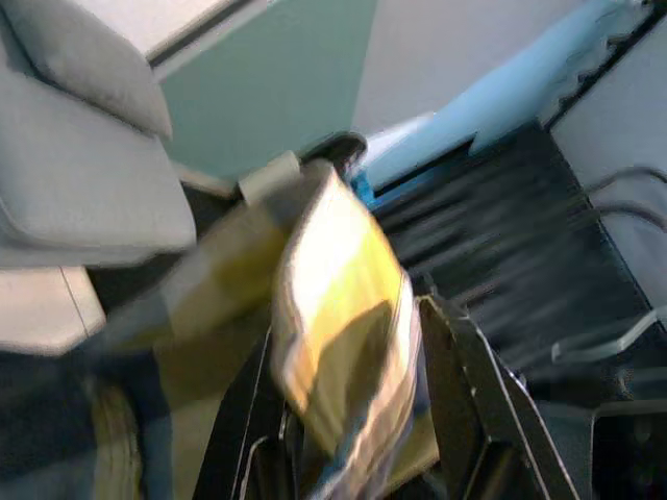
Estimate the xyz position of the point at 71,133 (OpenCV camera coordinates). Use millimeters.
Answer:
(-523, -225, 841)

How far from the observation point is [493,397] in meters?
0.074

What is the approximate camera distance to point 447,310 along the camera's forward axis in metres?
0.097

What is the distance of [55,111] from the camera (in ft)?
2.735

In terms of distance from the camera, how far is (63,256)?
0.801m

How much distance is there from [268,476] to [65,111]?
990 millimetres

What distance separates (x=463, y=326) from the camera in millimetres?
92

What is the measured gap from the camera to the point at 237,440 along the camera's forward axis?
0.067 m

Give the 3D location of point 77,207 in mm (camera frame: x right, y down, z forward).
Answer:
(-484, -73, 798)

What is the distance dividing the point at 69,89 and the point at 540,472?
98.1cm

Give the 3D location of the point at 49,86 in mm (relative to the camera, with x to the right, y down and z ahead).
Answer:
(-543, -305, 807)

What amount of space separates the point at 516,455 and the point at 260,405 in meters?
0.043

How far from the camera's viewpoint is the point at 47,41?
78.8 cm

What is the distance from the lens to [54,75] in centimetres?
78.6

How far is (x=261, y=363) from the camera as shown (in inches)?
3.18
